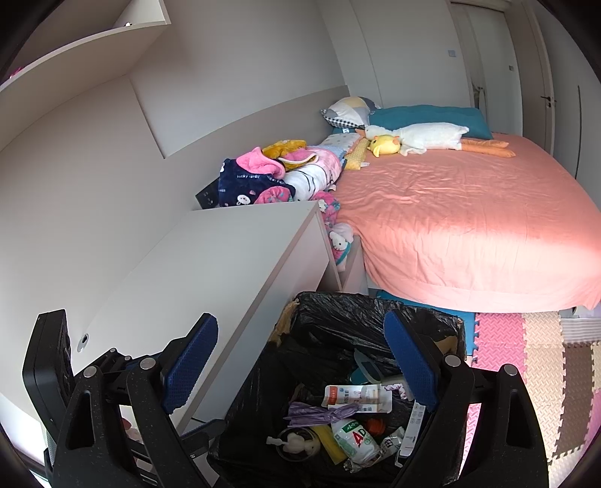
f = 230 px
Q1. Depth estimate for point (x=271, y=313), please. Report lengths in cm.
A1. 38.6 cm

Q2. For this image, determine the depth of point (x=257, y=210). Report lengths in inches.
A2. 22.5 in

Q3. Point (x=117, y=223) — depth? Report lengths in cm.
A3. 50.9 cm

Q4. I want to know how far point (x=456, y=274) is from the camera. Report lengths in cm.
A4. 76.3 cm

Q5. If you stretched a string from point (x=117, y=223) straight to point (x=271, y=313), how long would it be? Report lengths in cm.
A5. 53.4 cm

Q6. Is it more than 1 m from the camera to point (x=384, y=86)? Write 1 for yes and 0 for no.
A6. 1

